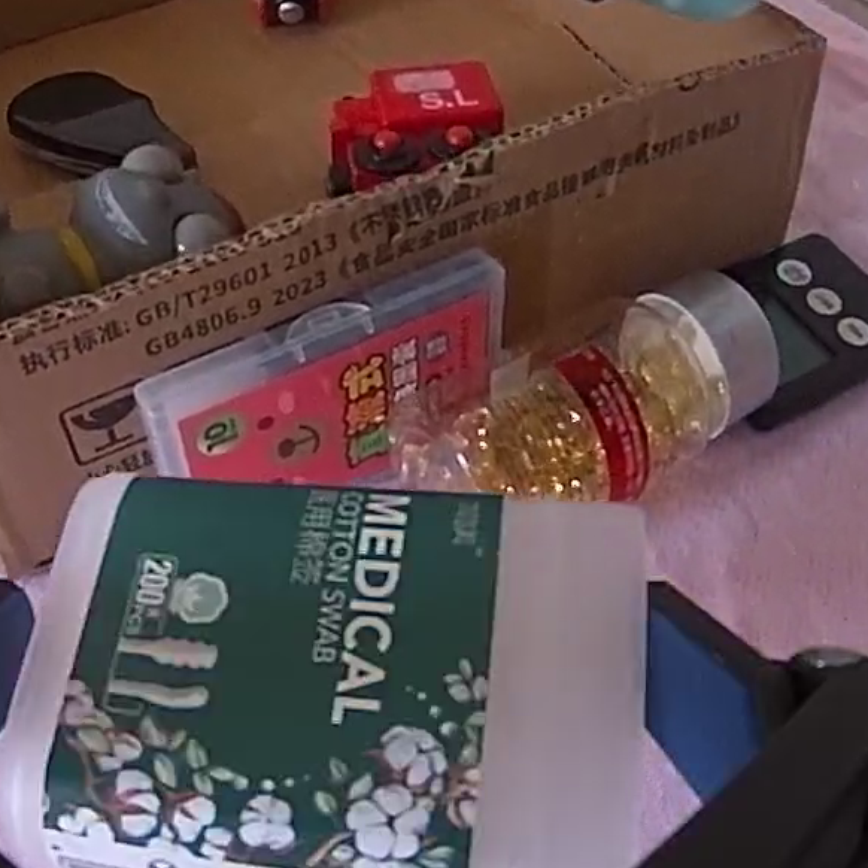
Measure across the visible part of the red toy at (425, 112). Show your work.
Real size ≈ 5.3 cm
Opposite edges: (329, 144), (497, 89)
Size in the image = √((497 − 329)² + (144 − 89)²) = 177 px
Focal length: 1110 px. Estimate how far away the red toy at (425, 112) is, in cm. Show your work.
Depth = focal length × real size / size in the image = 1110 × 5.3 / 177 = 33.2 cm
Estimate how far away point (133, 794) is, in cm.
12.6
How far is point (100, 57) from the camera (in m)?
0.42
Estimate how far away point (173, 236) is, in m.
0.28
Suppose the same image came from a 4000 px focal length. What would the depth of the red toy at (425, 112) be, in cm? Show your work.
Depth = focal length × real size / size in the image = 4000 × 5.3 / 177 = 119.8 cm
